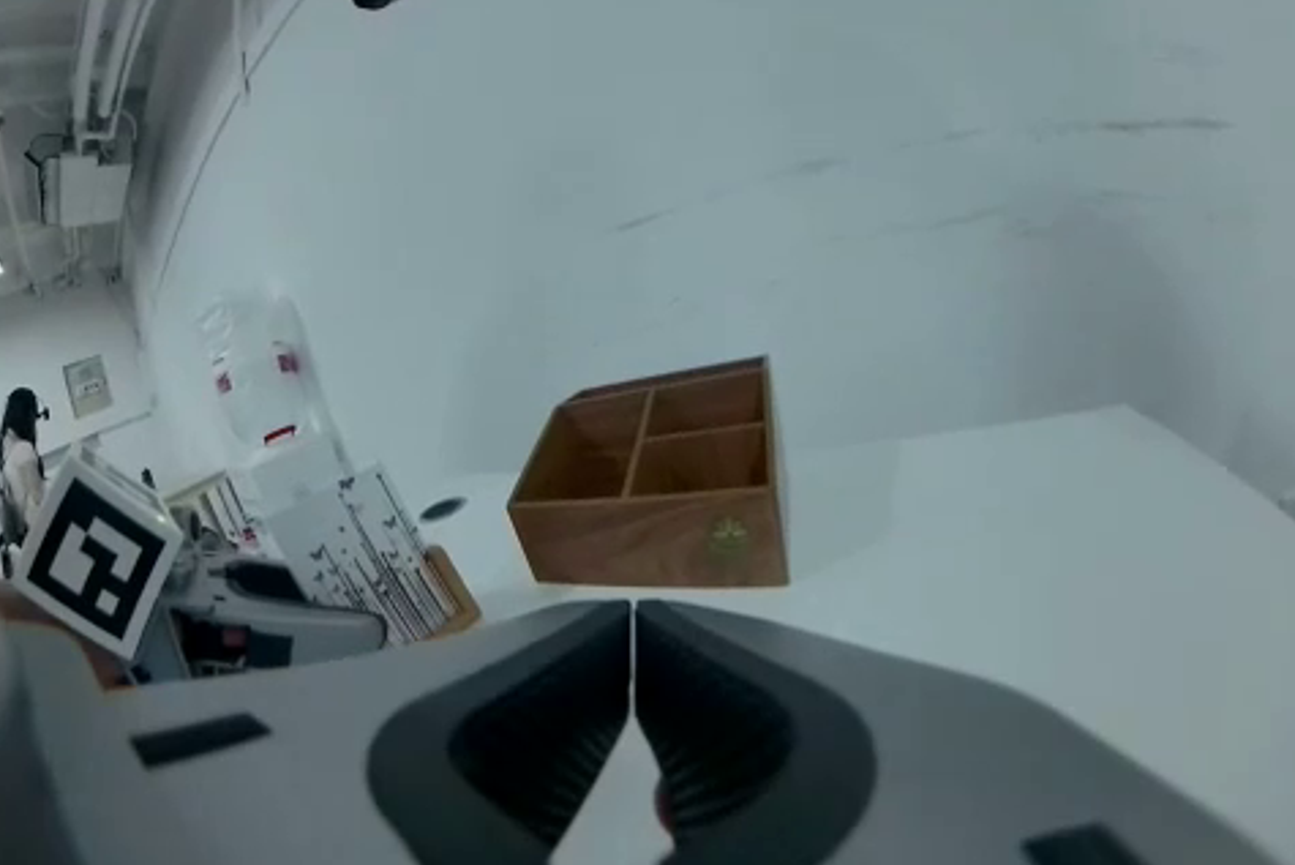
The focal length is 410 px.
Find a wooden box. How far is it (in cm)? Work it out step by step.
Location: (658, 476)
Edges: (511, 495), (777, 471)
Size in the image = √((777 − 511)² + (495 − 471)²) = 267 px
Real size ≈ 19.3 cm
Depth = focal length × real size ÷ size in the image = 410 × 19.3 ÷ 267 = 29.6 cm
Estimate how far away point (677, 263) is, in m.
0.567
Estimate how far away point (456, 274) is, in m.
0.728
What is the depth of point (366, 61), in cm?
66.9
